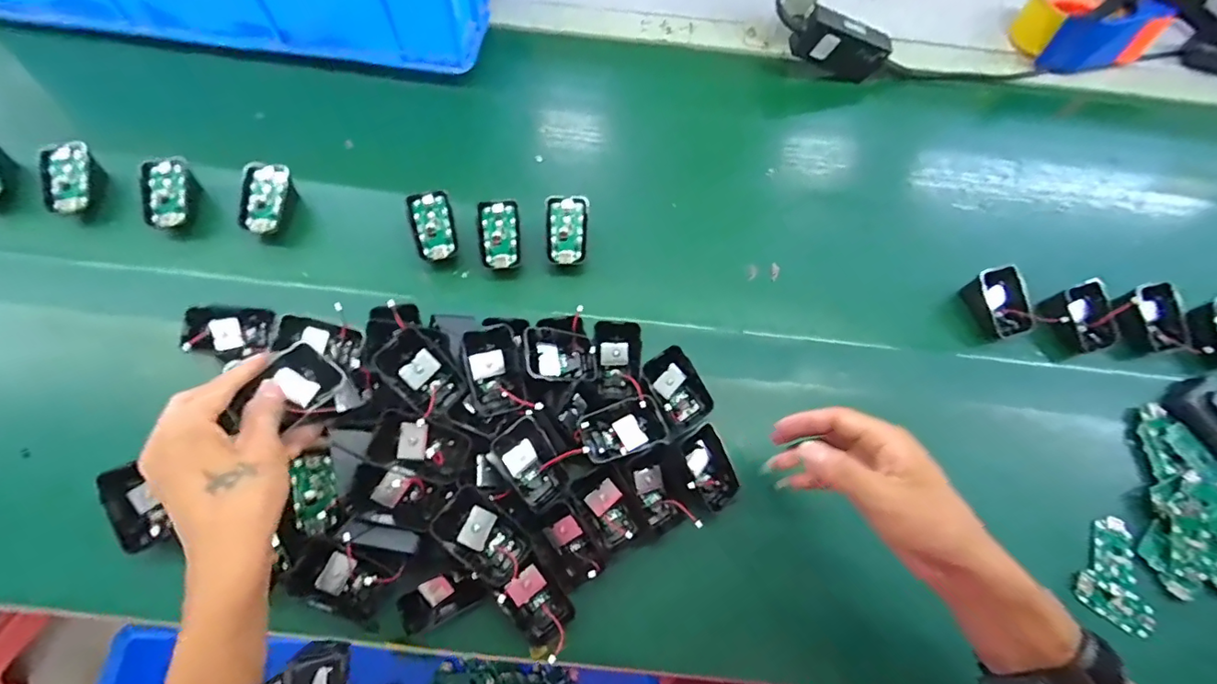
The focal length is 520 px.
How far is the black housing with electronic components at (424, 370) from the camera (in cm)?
41.0
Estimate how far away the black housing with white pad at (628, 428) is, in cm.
43.6
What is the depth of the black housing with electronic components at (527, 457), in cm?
42.0
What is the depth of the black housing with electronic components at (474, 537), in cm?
38.7
